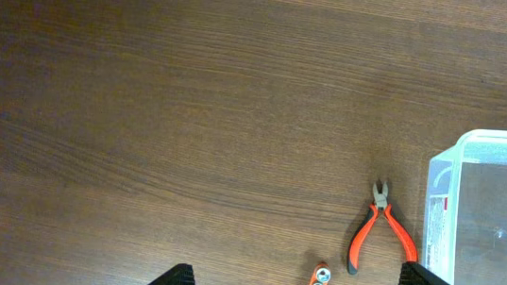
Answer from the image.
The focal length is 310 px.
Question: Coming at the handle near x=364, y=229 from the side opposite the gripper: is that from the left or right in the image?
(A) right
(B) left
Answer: A

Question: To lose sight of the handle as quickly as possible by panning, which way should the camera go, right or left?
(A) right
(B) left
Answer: B

